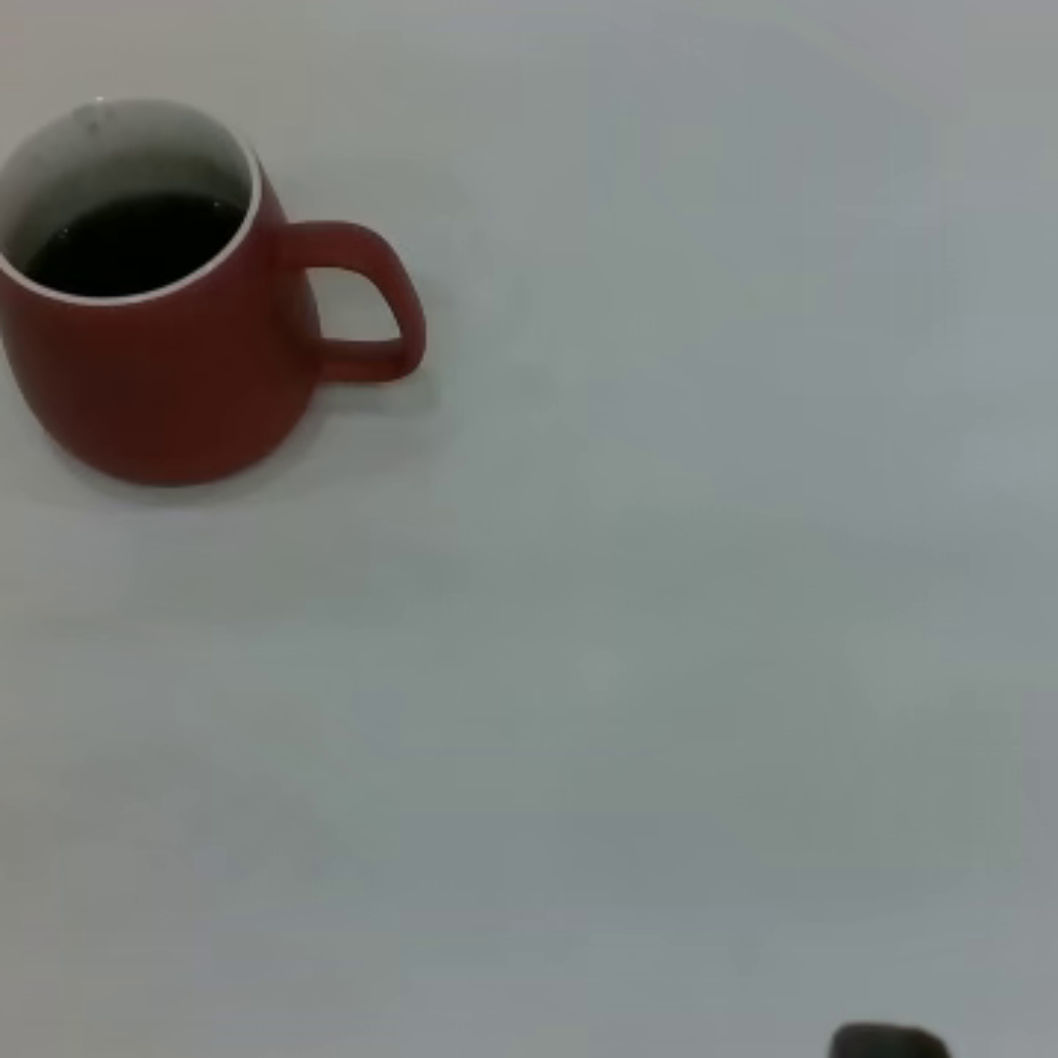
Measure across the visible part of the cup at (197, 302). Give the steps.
Actual size ~ 11.7 cm
Edges: (84, 107), (278, 443)
Size in the image = sqrt((278 - 84)**2 + (443 - 107)**2) = 388 px
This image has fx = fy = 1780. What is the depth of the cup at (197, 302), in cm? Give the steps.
Depth = focal length * actual size / size in the image = 1780 * 11.7 / 388 = 53.7 cm
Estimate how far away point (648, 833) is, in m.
0.52
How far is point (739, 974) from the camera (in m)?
0.50
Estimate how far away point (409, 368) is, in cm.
59.6
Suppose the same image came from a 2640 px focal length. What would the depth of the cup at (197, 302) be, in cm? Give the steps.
Depth = focal length * actual size / size in the image = 2640 * 11.7 / 388 = 79.6 cm
